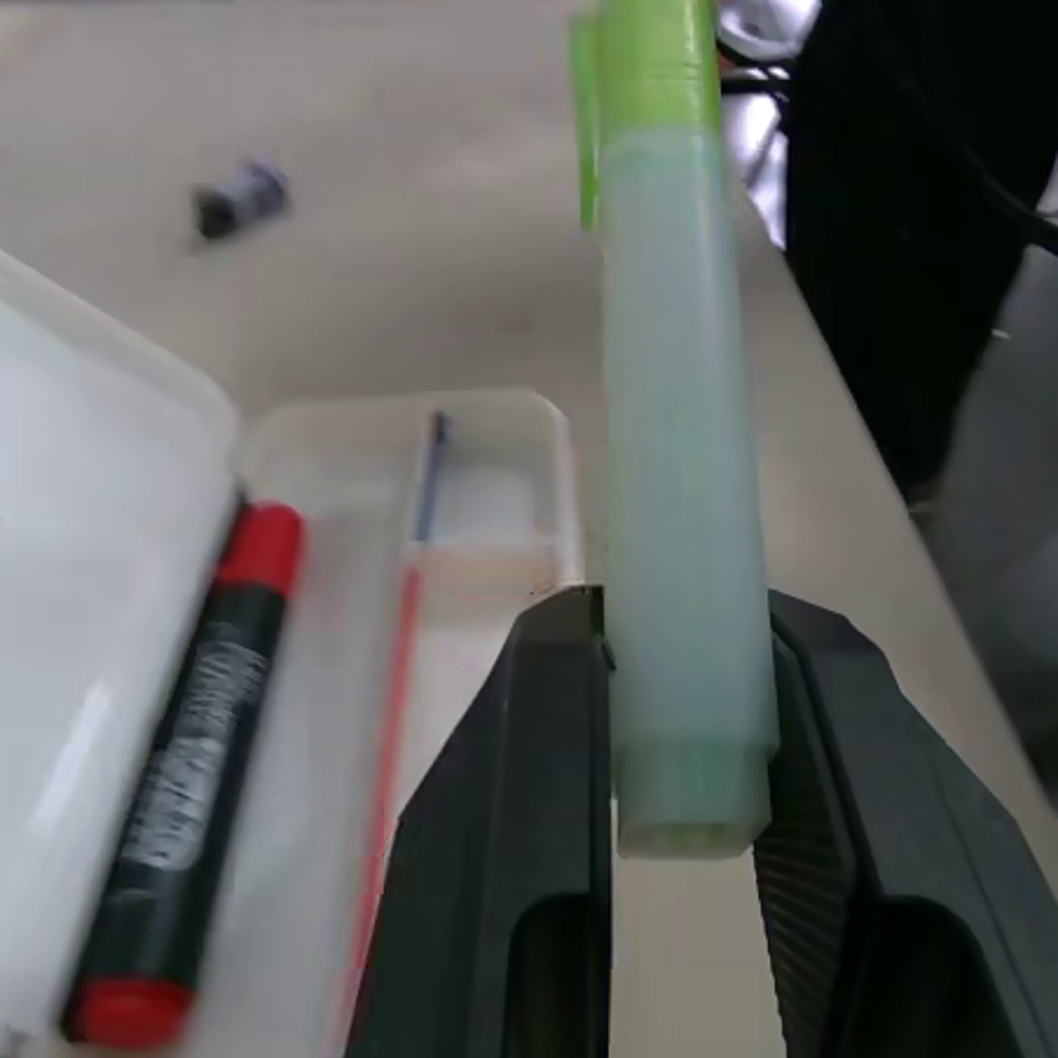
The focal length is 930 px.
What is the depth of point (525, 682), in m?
0.07
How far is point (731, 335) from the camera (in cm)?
9.4
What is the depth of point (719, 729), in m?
0.08
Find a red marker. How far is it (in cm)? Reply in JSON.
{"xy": [143, 956], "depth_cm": 14.9}
